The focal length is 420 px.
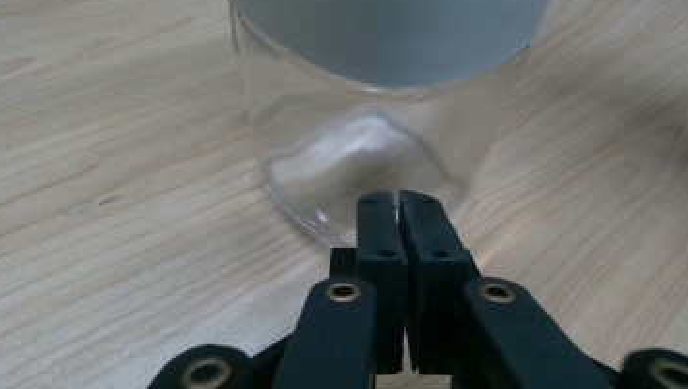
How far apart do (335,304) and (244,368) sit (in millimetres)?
18

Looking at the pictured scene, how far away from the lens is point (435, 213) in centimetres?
10.4

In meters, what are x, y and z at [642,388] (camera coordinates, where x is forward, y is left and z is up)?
(0.052, -0.039, -0.025)

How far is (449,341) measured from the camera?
0.082 metres

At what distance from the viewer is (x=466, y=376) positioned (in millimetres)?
72

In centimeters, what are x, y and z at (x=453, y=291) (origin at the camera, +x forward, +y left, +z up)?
(8.0, -2.1, -1.9)

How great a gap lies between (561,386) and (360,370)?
0.026 m

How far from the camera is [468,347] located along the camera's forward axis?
71 millimetres

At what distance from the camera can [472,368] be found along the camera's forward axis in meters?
0.071

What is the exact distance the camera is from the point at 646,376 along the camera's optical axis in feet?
0.177

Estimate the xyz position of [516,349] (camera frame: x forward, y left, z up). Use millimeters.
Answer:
(58, -25, -22)

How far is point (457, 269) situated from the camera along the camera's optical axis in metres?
0.080

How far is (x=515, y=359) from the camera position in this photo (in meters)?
0.056

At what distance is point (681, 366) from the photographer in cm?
5.5
